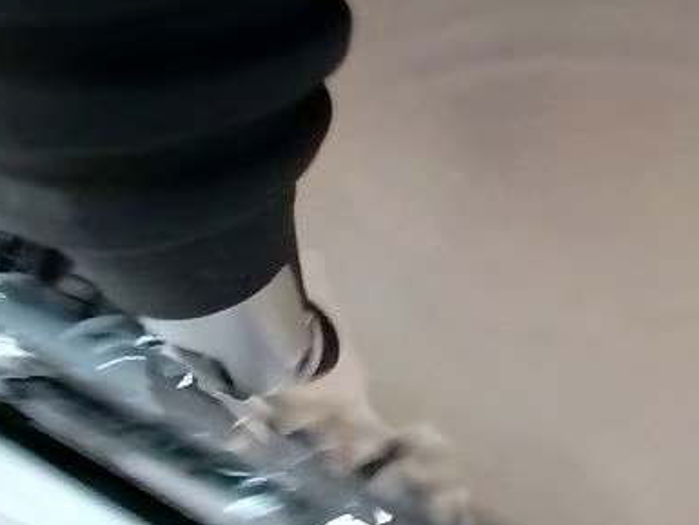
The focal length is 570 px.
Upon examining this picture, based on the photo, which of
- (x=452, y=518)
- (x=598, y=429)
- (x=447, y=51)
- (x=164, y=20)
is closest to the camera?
(x=164, y=20)

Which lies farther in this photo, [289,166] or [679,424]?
[679,424]

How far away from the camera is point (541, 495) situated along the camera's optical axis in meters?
0.165

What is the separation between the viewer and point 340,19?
6.7 cm

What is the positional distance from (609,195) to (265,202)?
61 millimetres

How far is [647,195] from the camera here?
0.311 ft

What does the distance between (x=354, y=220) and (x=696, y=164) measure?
6.9cm

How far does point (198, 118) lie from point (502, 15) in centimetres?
5.0

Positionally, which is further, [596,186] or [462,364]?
[462,364]

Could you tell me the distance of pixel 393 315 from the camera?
0.476 feet

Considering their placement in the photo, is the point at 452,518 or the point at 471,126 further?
the point at 452,518

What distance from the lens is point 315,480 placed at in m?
0.203

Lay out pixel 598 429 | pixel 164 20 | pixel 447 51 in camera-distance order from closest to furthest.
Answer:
pixel 164 20
pixel 447 51
pixel 598 429

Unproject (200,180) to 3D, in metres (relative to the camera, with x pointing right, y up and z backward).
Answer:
(-0.017, 0.010, -0.072)

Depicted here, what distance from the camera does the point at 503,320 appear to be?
128 mm

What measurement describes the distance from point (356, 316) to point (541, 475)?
7.2 centimetres

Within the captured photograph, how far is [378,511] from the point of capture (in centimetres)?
20.0

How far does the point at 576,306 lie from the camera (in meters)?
0.116

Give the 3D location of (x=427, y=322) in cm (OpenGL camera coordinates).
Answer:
(2.0, -1.5, -14.0)

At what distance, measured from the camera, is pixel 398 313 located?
143mm

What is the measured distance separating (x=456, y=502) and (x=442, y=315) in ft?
0.294

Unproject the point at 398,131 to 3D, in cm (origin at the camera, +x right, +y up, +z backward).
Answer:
(0.9, 2.5, -10.9)

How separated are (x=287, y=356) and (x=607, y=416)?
0.082 m
